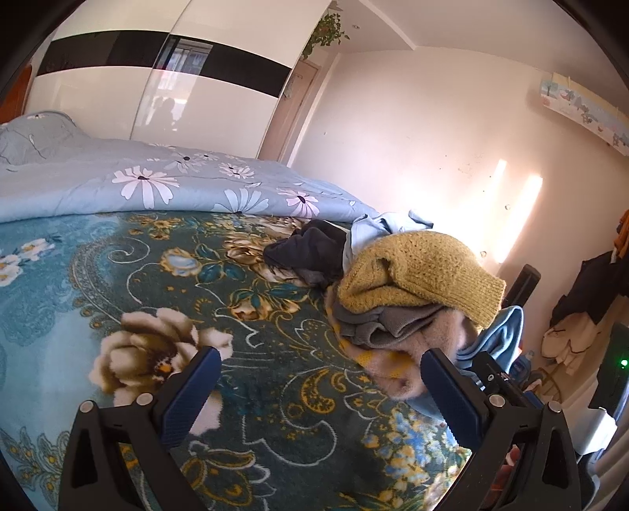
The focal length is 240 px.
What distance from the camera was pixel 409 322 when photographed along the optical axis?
23.3 cm

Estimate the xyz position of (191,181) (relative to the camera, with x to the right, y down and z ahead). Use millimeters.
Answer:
(-308, -229, 510)

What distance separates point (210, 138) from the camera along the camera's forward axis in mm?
1300

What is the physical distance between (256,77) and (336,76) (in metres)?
1.472

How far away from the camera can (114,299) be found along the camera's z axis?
22.2cm

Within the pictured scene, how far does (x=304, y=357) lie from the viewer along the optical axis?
0.274 meters

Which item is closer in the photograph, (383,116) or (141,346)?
(141,346)

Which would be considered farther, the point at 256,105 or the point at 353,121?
the point at 353,121

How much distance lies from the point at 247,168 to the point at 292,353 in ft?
2.770

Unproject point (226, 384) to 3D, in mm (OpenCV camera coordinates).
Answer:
(-87, 105, 206)

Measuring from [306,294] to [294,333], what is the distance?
92 mm

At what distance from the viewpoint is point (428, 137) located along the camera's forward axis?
1.514 m

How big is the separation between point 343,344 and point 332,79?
9.873ft

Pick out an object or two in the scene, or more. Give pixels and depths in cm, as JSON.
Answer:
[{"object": "grey garment", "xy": [389, 326], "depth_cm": 24.0}, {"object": "dark garment", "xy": [311, 248], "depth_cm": 36.6}, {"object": "bed", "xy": [118, 275], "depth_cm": 25.5}]

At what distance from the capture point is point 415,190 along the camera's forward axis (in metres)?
1.661

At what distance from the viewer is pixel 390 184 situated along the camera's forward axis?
71.41 inches

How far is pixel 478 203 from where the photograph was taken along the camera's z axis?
1322 millimetres
